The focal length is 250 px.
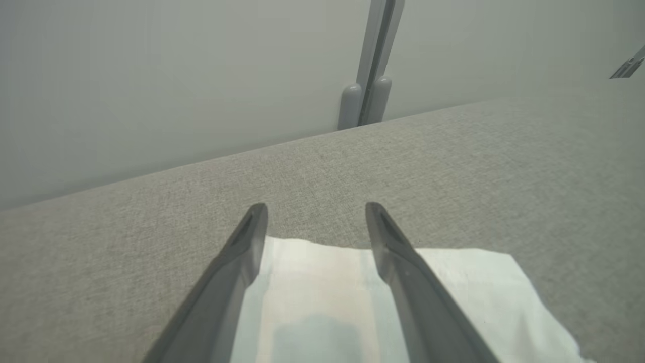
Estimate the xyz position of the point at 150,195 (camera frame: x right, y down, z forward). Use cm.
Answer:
(-9.9, 0.3, 13.9)

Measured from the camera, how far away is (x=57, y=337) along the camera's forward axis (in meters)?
0.09

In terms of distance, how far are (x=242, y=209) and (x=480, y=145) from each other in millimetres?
176

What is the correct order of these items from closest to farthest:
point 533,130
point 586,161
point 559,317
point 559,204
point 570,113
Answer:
point 559,317
point 559,204
point 586,161
point 533,130
point 570,113

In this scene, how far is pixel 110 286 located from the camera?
0.340ft

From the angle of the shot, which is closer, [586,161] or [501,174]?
[501,174]

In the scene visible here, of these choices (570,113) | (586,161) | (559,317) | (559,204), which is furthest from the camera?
(570,113)

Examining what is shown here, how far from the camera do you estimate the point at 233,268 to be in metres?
0.07

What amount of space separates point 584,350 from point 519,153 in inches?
5.31

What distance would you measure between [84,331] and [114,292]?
17 mm

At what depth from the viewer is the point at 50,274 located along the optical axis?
0.10 m

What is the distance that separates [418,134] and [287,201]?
0.380ft

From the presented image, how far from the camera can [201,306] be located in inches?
2.36

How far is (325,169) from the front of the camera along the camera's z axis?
0.16 meters

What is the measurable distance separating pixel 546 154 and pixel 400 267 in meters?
0.20

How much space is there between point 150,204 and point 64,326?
0.213 feet

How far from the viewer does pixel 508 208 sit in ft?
0.47

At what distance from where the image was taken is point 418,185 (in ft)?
0.49

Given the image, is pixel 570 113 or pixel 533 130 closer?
pixel 533 130

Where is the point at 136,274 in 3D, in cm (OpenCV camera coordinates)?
(-8.5, 3.8, 10.9)

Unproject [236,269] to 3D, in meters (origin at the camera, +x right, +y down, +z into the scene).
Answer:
(-0.026, 0.023, 0.072)

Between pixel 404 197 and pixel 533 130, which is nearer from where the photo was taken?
pixel 404 197

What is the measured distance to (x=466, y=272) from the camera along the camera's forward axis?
115mm
